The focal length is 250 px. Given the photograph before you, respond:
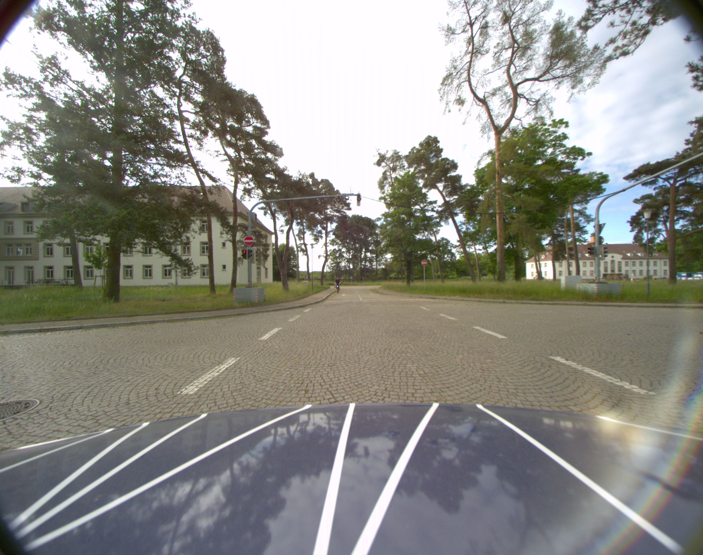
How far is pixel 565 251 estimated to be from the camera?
55.6 m

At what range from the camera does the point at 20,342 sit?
7174 millimetres

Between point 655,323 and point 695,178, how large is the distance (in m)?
27.7

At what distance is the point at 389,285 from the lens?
36.7 meters

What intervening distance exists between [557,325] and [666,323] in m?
3.87

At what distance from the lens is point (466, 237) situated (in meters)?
30.8

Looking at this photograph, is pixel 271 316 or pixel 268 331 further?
pixel 271 316

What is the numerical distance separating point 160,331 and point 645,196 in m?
89.4

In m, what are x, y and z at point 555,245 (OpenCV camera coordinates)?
(45.89, -7.97, 55.99)

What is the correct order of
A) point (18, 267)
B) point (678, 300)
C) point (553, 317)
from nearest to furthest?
1. point (553, 317)
2. point (678, 300)
3. point (18, 267)

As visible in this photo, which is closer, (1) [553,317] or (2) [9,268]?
(1) [553,317]

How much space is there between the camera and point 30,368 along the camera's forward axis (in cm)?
492

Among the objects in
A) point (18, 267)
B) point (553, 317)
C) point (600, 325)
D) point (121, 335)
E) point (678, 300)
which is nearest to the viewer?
point (121, 335)

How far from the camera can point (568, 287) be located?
59.2 feet

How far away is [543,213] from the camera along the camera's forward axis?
27.3 m

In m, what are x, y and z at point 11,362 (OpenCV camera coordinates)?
(-7.34, 1.76, 5.31)

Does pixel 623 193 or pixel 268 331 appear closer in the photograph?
pixel 268 331

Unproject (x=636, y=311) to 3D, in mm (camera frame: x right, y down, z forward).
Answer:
(14194, 1545, 12357)

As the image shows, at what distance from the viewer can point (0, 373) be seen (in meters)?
4.68

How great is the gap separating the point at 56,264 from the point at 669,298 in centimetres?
6834

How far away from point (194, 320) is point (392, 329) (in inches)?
331

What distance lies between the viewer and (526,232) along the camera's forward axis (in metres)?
18.5

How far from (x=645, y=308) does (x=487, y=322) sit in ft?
36.4
